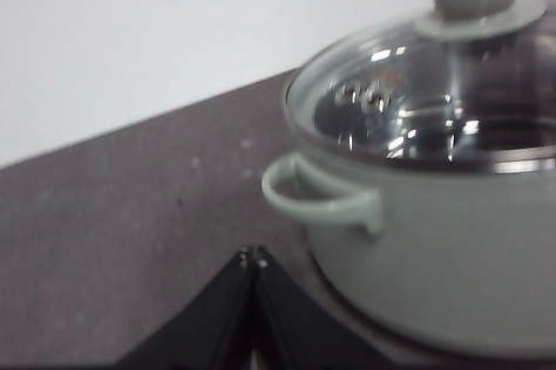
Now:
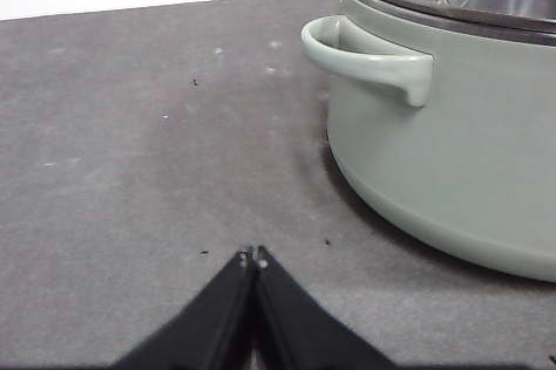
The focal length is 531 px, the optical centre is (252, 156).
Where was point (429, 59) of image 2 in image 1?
[377, 195]
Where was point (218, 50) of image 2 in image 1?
[195, 162]
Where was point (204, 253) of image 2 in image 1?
out of view
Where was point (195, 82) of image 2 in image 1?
[180, 202]
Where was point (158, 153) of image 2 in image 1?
[159, 291]
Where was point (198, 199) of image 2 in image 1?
hidden
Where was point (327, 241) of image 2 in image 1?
hidden
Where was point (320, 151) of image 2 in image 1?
[309, 256]
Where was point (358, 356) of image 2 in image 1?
on the gripper
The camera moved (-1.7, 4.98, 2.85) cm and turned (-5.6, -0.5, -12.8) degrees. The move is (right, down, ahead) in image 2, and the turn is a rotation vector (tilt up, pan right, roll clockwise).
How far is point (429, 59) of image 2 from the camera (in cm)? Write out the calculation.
In image 1: (377, 195)
Lens distortion: small
With the camera's turn undone = (377, 195) rotated by (5.6, 0.5, 12.8) degrees = (375, 171)
Disparity in y = 171 - 59 = 112 px
Pixels from centre = 171 - 156 = 15 px
Depth = (focal length * move down - pixels from centre * move ahead) / disparity = (531 * 4.98 - 15 * 2.85) / 112 = (2644.38 - 42.75) / 112 = 2601.63 / 112 = 23.2 cm
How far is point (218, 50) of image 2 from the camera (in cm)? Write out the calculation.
In image 1: (195, 162)
Lens distortion: small
With the camera's turn undone = (195, 162) rotated by (5.6, 0.5, 12.8) degrees = (205, 98)
Disparity in y = 98 - 50 = 48 px
Pixels from centre = 98 - 156 = -58 px
Depth = (focal length * move down - pixels from centre * move ahead) / disparity = (531 * 4.98 - (-58) * 2.85) / 48 = (2644.38 - (-165.3)) / 48 = 2809.68 / 48 = 58.5 cm
